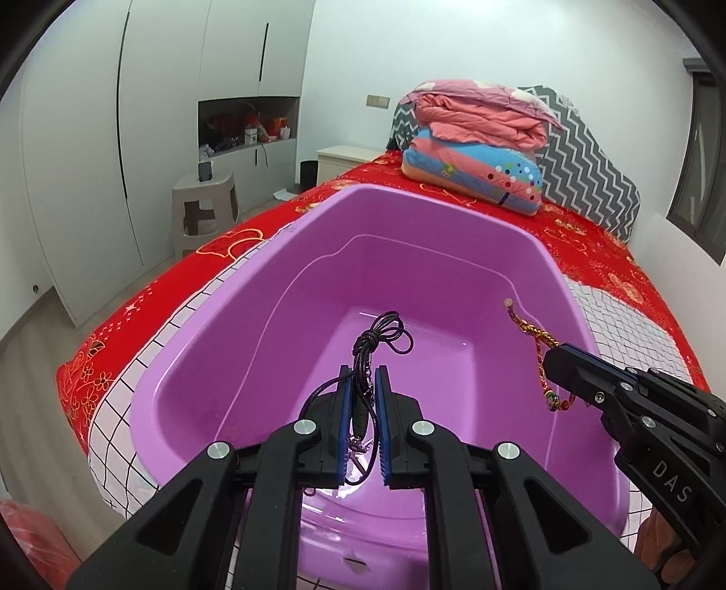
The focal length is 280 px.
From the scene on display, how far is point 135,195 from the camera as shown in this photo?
95.7 centimetres

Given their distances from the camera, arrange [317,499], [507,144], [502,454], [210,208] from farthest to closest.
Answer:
[210,208]
[507,144]
[317,499]
[502,454]

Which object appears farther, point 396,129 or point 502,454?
point 396,129

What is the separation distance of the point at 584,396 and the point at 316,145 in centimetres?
242.5

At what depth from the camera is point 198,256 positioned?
1.606 ft

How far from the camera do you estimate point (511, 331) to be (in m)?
0.29

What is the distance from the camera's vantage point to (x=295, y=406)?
0.28 metres

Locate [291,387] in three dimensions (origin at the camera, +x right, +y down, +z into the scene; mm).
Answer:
(-72, 84, 264)

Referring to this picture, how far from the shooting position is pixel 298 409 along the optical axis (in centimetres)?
28.2

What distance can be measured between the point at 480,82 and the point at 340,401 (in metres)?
1.39

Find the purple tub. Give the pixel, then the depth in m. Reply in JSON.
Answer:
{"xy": [254, 291], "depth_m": 0.169}

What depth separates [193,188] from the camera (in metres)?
1.00

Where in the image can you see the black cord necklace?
(379, 329)

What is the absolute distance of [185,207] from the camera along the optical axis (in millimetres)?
1217

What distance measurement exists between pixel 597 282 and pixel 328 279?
0.94 metres

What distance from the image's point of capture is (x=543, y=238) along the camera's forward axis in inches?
35.75

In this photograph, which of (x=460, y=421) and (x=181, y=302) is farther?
(x=181, y=302)

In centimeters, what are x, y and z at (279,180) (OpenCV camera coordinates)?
(-69.6, -101.3, 207.1)

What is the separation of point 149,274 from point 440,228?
1.56 m
